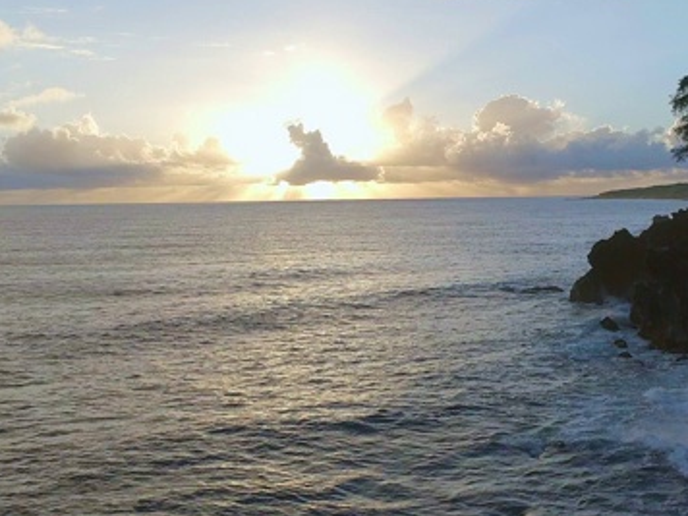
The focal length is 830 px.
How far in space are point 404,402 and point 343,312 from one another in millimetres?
27993

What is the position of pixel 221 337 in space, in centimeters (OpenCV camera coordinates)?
(-737, 480, 5103)

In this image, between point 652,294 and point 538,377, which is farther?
point 652,294

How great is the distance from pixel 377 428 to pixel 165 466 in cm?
770

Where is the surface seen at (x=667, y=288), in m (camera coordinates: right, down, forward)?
(17.83, 1.71, 44.21)

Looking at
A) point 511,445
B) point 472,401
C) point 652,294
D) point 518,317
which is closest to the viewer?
point 511,445

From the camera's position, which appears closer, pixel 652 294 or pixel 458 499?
pixel 458 499

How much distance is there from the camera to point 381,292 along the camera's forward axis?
2814 inches

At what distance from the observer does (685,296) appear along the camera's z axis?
1661 inches

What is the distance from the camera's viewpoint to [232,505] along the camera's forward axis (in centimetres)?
2302

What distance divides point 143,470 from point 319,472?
5399 mm

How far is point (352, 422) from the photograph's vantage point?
1218 inches

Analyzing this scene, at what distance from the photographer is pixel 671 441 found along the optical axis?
87.3 ft

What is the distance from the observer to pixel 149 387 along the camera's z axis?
122 feet

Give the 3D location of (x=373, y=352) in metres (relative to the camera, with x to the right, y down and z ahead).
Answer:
(1.67, 5.14, 44.96)

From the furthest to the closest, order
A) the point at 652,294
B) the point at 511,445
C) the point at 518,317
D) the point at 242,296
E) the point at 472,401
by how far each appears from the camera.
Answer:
the point at 242,296, the point at 518,317, the point at 652,294, the point at 472,401, the point at 511,445

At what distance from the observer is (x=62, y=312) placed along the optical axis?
6015 centimetres

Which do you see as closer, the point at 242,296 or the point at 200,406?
the point at 200,406

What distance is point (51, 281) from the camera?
80.8m

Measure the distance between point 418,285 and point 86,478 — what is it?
175 ft

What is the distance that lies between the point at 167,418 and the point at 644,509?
59.4ft

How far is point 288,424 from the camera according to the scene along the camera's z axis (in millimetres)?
31004

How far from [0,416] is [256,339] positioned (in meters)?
19.5
